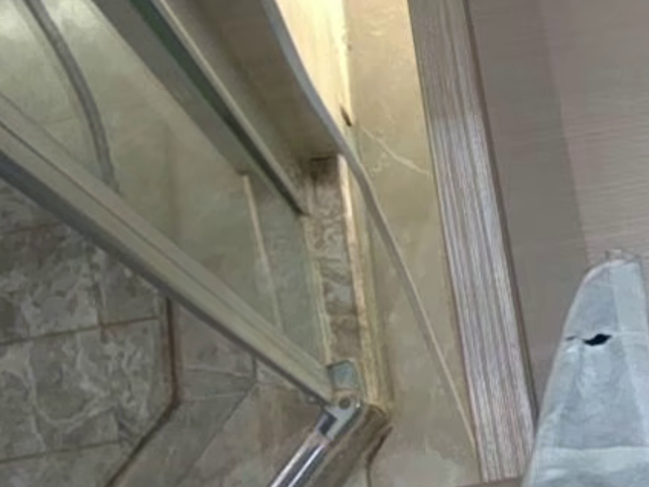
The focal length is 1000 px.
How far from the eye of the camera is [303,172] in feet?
2.13

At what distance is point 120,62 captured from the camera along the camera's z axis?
41.4 centimetres

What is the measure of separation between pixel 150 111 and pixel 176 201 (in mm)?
38

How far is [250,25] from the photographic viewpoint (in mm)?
519

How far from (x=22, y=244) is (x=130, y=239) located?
0.35 m

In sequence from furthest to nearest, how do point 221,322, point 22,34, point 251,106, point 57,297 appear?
point 57,297, point 251,106, point 221,322, point 22,34

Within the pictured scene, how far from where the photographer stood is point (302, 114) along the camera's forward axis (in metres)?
0.60

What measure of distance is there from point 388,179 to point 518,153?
0.873 ft

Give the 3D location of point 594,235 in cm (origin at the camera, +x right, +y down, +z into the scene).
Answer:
(11.0, -0.4, 40.1)

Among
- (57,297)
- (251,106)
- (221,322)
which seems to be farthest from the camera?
(57,297)

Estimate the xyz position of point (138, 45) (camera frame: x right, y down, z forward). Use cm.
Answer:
(-7.3, -7.9, 43.9)

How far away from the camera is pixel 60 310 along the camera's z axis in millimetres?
678

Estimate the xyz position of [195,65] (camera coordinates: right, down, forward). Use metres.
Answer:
(-0.057, -0.080, 0.486)

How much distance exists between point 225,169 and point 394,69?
22.5cm

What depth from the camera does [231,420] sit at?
61.6 centimetres

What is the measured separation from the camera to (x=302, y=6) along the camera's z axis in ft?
1.90

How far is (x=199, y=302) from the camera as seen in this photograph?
0.42 m

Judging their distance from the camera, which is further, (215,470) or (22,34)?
(215,470)

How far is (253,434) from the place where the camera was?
1.992ft

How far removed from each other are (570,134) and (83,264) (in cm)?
36.9

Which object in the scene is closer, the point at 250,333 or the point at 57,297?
the point at 250,333

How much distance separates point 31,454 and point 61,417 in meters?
0.03

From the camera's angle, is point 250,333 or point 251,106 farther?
point 251,106
